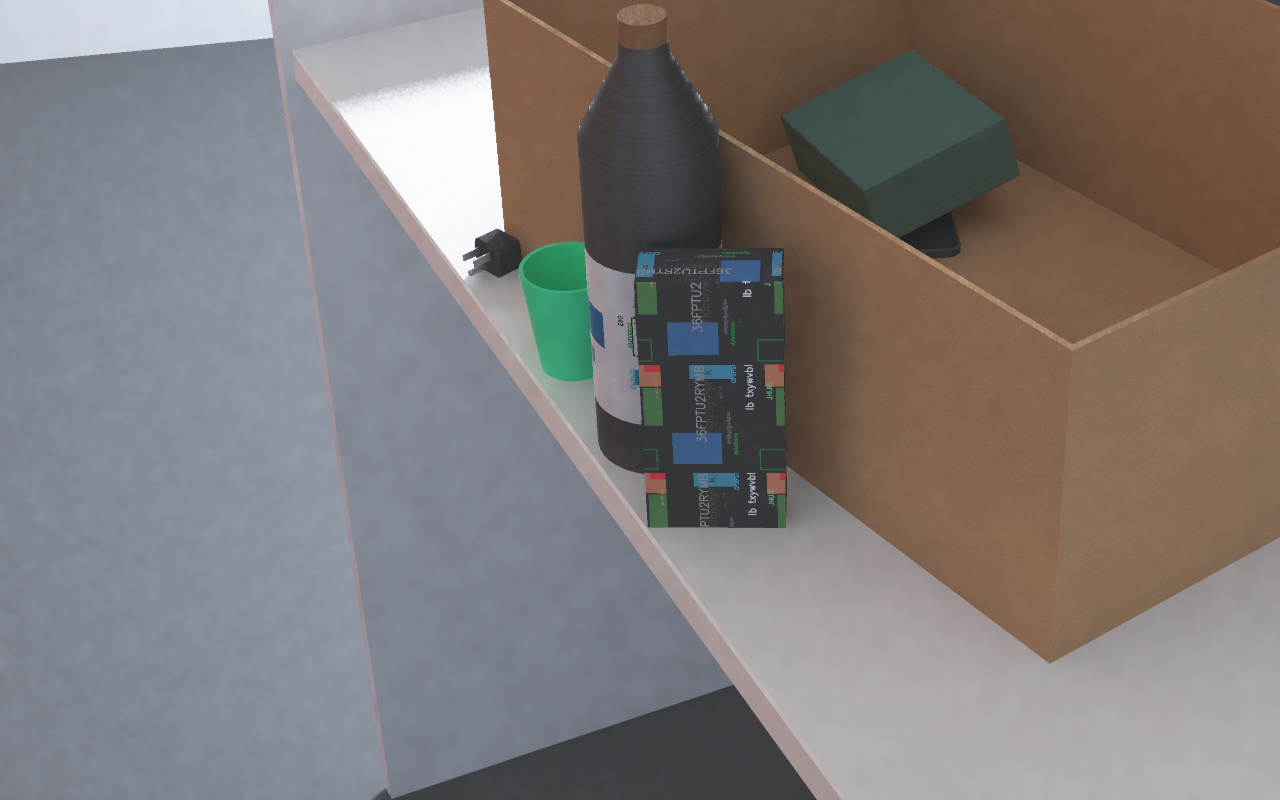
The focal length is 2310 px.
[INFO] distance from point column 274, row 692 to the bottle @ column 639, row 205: 1.5 metres
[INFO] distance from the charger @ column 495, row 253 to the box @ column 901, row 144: 0.3 metres
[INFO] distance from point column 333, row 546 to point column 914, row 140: 1.5 metres
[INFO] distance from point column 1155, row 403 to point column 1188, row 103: 0.4 metres
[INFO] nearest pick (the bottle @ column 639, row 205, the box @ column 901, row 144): The bottle
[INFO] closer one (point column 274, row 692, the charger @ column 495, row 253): The charger @ column 495, row 253
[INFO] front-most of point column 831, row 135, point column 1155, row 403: Point column 1155, row 403
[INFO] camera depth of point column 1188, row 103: 1.7 metres
